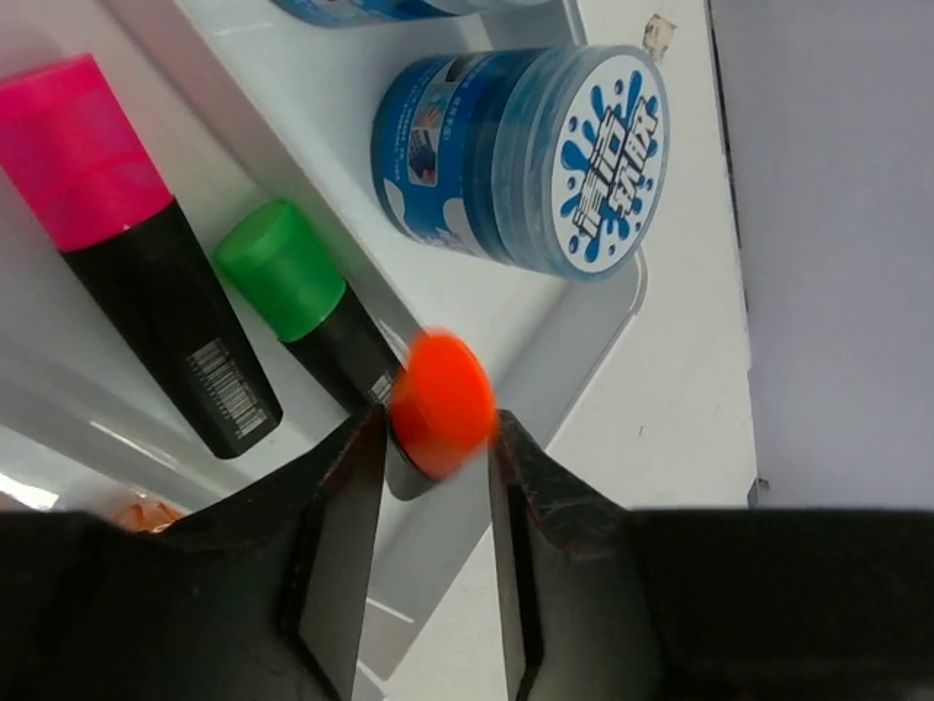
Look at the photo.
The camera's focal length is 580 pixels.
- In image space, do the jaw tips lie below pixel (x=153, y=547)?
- no
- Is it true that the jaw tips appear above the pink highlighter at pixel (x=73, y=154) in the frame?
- no
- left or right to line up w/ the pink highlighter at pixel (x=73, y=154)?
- left
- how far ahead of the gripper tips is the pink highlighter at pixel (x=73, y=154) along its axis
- 0.020 m
